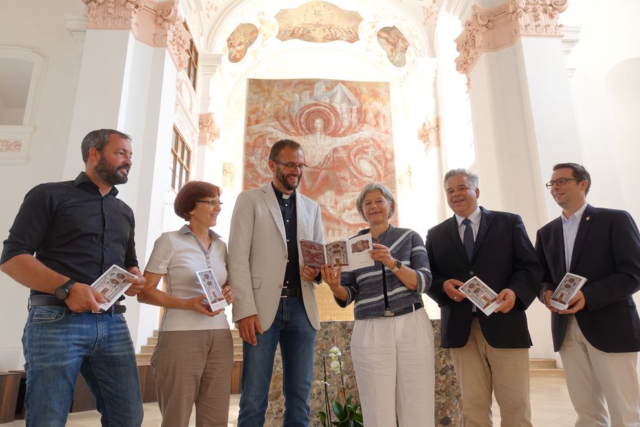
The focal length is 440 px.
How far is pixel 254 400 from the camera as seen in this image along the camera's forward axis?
2.46 m

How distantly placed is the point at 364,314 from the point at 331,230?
1343 centimetres

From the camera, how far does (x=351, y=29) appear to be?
1741 centimetres

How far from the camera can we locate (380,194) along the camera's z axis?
2842 mm

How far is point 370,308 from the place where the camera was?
8.84ft

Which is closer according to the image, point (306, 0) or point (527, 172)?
point (527, 172)

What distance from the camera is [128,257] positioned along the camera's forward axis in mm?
2664

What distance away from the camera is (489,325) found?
2787 millimetres

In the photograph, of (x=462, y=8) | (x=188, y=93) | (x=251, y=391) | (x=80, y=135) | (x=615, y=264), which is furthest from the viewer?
(x=188, y=93)

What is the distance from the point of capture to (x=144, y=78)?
28.9 feet

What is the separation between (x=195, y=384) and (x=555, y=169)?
2900mm

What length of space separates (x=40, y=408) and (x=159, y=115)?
748 centimetres

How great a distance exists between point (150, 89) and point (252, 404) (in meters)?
7.86

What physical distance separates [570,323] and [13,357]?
8590mm

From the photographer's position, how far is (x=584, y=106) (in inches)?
378

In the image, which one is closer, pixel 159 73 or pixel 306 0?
pixel 159 73

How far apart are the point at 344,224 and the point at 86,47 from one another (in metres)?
10.1

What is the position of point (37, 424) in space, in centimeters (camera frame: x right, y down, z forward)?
(-130, 97, 203)

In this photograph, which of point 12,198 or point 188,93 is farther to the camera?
point 188,93

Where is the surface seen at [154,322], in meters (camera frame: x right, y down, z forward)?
(-3.41, 2.25, 9.09)

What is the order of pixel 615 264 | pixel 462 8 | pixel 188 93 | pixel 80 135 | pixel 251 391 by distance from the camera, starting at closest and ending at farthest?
pixel 251 391 → pixel 615 264 → pixel 80 135 → pixel 462 8 → pixel 188 93

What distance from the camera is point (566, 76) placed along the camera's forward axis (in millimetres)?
8312

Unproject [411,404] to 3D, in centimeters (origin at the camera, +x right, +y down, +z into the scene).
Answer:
(52, 108, 250)
